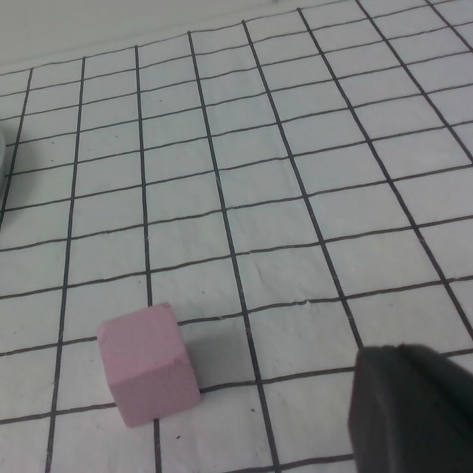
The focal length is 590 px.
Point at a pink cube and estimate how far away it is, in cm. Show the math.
Position in the image: (150, 375)
Endpoints: (129, 314), (163, 415)
Size in pixels = sqrt((163 - 129)**2 + (415 - 314)**2) = 107 px
True size ~ 4.7 cm
Distance from the camera = focal length * true size / size in pixels = 590 * 4.7 / 107 = 25.9 cm
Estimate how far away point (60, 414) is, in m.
0.28
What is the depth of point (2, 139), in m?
0.43
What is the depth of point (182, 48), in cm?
50.7
